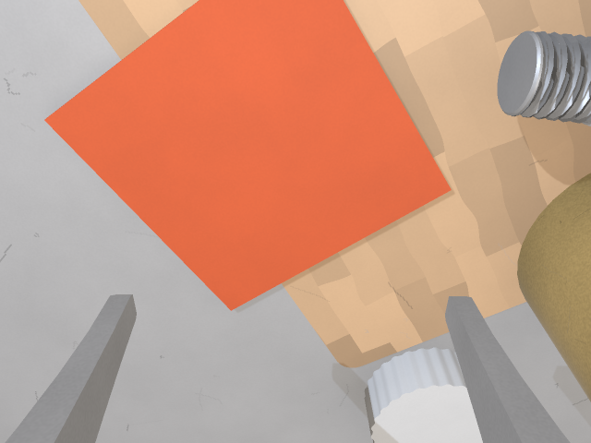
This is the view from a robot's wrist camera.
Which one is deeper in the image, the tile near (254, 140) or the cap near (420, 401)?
The cap

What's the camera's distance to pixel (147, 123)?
About 0.179 m

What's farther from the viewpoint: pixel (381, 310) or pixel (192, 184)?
Pixel (381, 310)

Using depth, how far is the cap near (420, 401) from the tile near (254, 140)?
About 0.140 m

